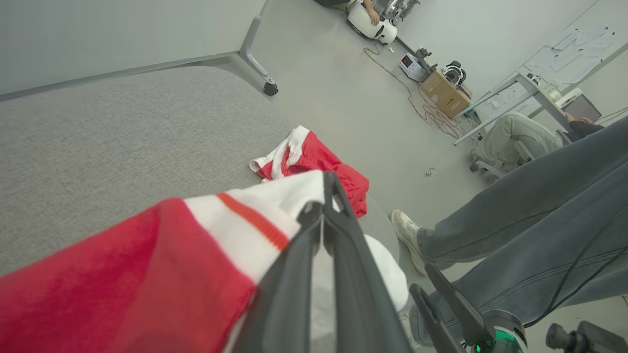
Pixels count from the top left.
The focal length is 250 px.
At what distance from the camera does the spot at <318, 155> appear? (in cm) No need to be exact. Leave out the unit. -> 37
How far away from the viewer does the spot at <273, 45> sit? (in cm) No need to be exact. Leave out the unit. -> 152
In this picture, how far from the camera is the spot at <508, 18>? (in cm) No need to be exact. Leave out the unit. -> 253
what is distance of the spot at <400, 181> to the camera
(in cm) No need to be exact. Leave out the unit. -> 134
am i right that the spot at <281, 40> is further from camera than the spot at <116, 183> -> yes
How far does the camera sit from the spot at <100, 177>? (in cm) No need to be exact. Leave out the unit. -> 23
